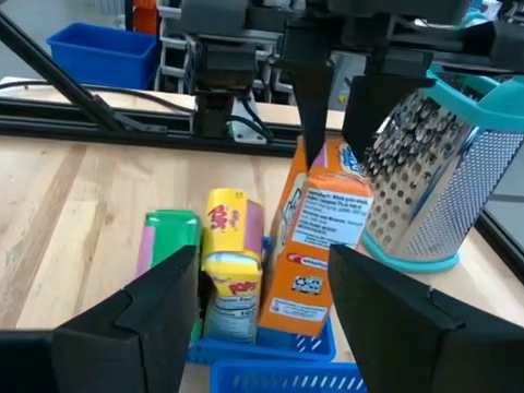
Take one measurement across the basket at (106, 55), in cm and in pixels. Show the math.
Physical size ≈ 55.4 cm
Edges: (50, 47), (155, 65)
Size in the image = √((155 - 50)² + (65 - 47)²) = 107 px
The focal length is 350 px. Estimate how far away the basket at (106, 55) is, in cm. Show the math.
Distance = focal length · physical size / size in the image = 350 · 55.4 / 107 = 181.2 cm
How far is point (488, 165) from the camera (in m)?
0.328
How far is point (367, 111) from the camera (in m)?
0.192
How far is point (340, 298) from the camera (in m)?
0.094
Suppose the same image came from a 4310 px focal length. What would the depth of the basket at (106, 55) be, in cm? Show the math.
Distance = focal length · physical size / size in the image = 4310 · 55.4 / 107 = 2231.5 cm
